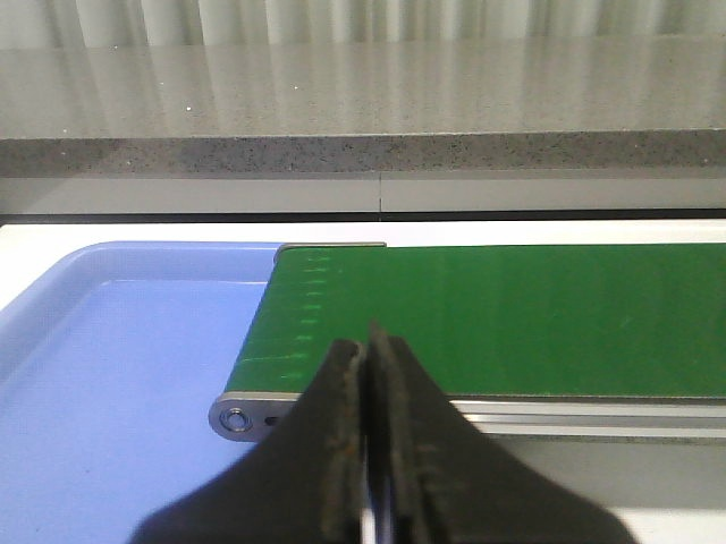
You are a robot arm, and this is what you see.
The camera depth at pixel <393, 323> is 32 centimetres.
As the crow flies, pixel <589, 418> to the blue tray at <114, 363> is 31 centimetres.
The blue tray at <114, 363> has a depth from the camera of 40 centimetres.
The z-distance from the camera to pixel <589, 418> is 26 centimetres.
The distance between the camera and pixel <425, 459> comes out to 7 centimetres.
Seen from the camera, of pixel <74, 338> and pixel <680, 120> the further one is pixel <680, 120>.
In the depth comparison of pixel <601, 308> and pixel <422, 186>, the closer one is pixel <601, 308>.
